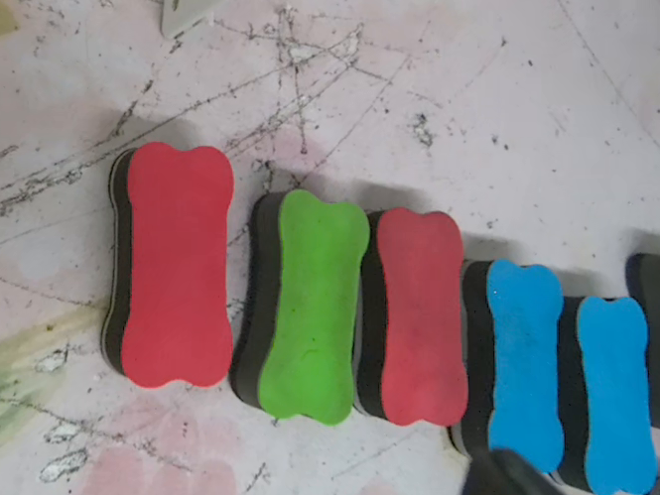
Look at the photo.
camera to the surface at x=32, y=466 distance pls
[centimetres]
20.7 centimetres.
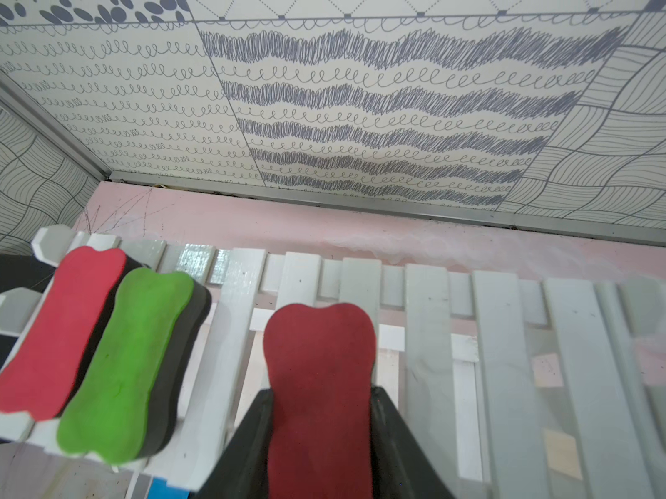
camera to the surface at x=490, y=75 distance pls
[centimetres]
29.6 centimetres.
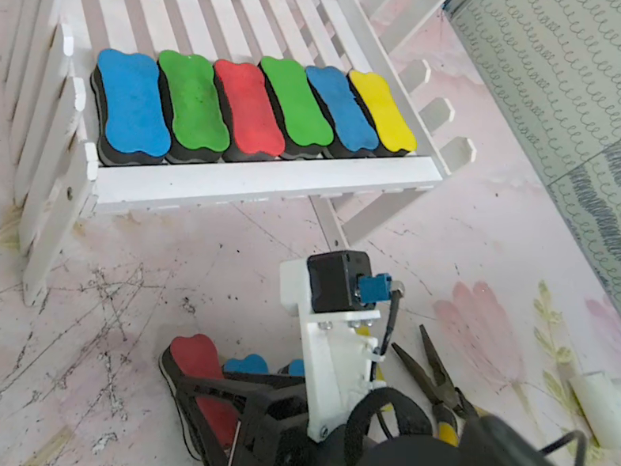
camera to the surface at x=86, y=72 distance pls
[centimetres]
30.0 centimetres.
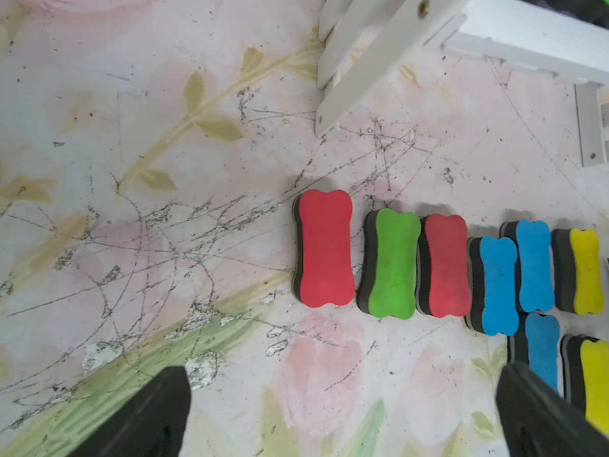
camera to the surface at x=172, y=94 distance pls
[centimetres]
22.7 centimetres.
